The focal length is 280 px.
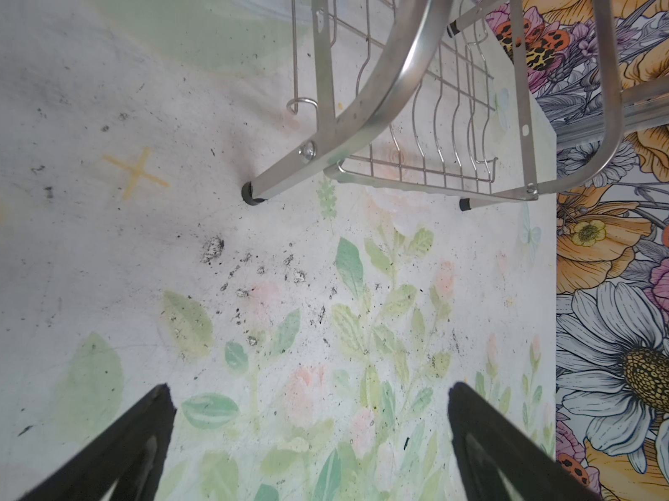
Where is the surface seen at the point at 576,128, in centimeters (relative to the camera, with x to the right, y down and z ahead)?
(59.8, -28.5, 74.1)

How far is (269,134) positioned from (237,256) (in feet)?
0.295

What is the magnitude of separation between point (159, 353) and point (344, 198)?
17.8 centimetres

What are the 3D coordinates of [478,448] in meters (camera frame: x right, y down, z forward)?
(0.041, 0.053, 0.086)

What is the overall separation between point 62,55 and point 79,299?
118 millimetres

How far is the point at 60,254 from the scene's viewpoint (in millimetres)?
129

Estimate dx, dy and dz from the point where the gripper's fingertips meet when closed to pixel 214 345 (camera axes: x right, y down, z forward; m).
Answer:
(-0.069, 0.009, 0.081)

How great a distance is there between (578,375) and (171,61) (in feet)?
2.893

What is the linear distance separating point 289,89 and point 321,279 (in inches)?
5.75

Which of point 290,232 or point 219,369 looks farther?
point 290,232

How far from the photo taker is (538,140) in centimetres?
63.2

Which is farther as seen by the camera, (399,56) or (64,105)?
(64,105)

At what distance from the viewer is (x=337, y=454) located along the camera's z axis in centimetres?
24.0

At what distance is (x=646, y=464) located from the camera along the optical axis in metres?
0.577

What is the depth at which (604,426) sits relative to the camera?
0.623 meters

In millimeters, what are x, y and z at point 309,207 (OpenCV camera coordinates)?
(-22, -34, 229)

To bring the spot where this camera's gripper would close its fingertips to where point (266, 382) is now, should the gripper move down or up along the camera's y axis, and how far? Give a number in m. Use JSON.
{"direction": "down", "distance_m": 0.040}

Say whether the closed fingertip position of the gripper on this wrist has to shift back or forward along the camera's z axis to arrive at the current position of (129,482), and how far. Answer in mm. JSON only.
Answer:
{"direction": "back", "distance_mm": 19}

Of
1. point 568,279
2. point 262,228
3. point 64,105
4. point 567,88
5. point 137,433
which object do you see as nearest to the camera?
point 137,433

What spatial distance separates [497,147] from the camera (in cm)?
48.8

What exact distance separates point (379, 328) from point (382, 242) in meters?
0.079

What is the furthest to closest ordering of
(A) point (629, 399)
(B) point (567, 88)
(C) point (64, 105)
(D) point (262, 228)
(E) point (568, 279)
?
(E) point (568, 279) → (B) point (567, 88) → (A) point (629, 399) → (D) point (262, 228) → (C) point (64, 105)

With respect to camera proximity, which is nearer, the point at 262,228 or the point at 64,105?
the point at 64,105

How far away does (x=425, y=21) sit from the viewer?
0.274 ft

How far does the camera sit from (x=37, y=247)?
12.4cm

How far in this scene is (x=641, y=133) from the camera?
2.230ft

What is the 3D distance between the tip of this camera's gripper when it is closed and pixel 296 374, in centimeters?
12.9
